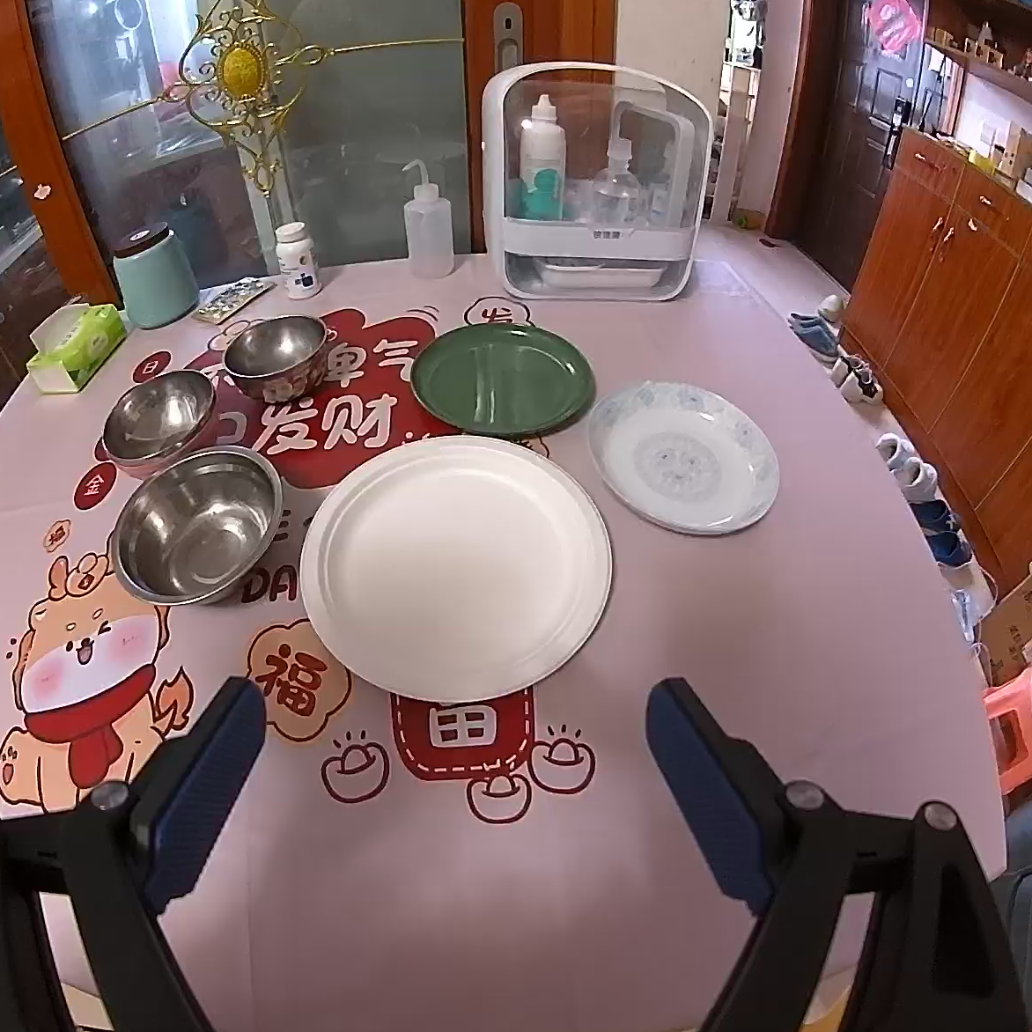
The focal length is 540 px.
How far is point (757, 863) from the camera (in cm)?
6.2
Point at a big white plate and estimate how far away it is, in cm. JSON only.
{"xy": [456, 565], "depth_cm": 40.6}
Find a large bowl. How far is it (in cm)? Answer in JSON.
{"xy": [199, 537], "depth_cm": 42.9}
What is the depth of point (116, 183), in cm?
56.6
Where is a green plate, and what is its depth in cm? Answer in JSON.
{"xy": [503, 380], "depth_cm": 52.2}
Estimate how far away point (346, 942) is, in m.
0.252
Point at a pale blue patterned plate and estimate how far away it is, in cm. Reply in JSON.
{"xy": [683, 455], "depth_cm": 45.3}
